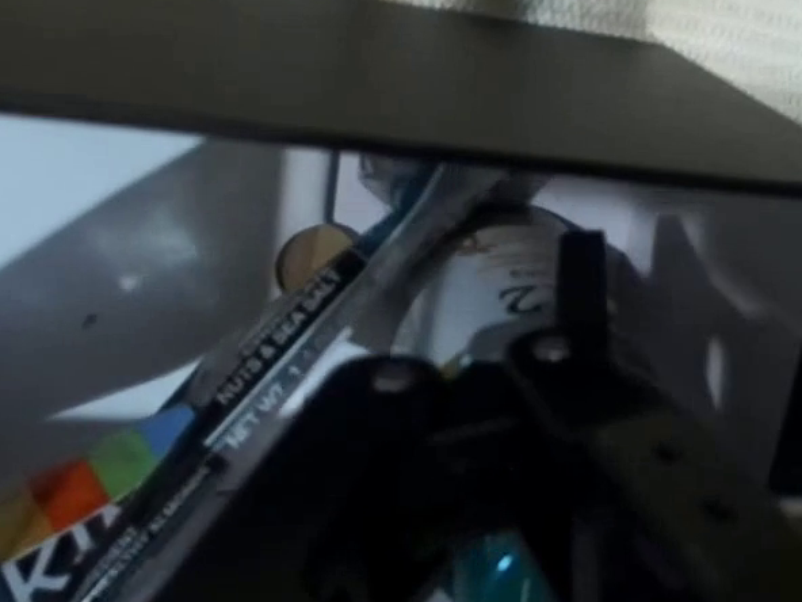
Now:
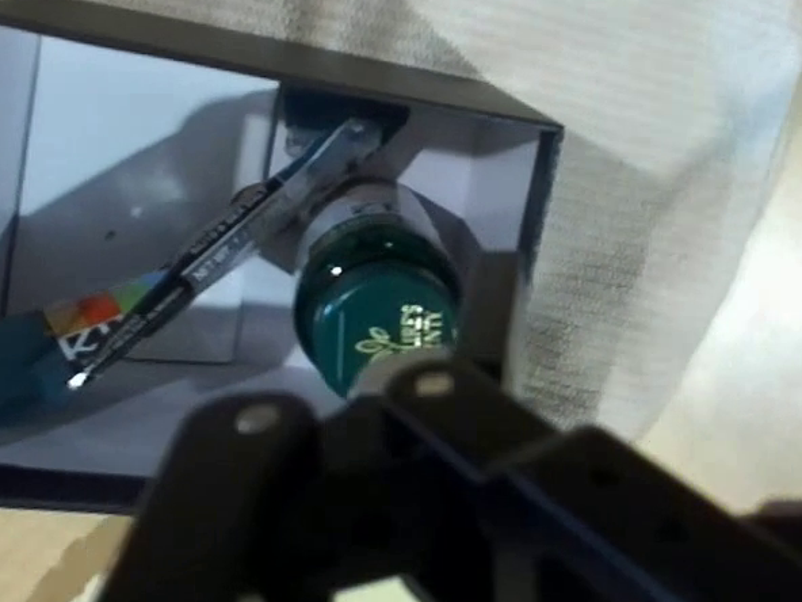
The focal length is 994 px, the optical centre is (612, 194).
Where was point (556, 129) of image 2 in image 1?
[801, 126]
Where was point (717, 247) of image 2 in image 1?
out of view
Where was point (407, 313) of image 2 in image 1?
hidden
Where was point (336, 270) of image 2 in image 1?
hidden
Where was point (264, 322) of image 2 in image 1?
hidden
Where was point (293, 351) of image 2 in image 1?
hidden
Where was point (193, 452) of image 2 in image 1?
on the gripper
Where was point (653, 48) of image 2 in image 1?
out of view
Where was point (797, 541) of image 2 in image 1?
on the gripper
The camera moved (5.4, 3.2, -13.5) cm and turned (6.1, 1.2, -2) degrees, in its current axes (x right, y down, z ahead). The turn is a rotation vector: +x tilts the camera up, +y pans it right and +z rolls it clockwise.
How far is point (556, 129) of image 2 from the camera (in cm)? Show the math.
In image 1: (801, 126)
Lens distortion: small
With the camera's turn undone = (801, 126) rotated by (-6.1, -1.2, 2) degrees = (780, 238)
Shift in x = 780 - 556 = 224 px
Pixels from centre = 780 - 612 = 168 px
Depth = (focal length · move right - pixels from centre · move ahead) / shift = (994 · 5.4 - 168 · (-13.5)) / 224 = (5367.6 - (-2268)) / 224 = 7635.6 / 224 = 34.1 cm
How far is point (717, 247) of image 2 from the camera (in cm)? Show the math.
In image 1: out of view, so can't triangulate
Depth by eye ≈ 40.0 cm
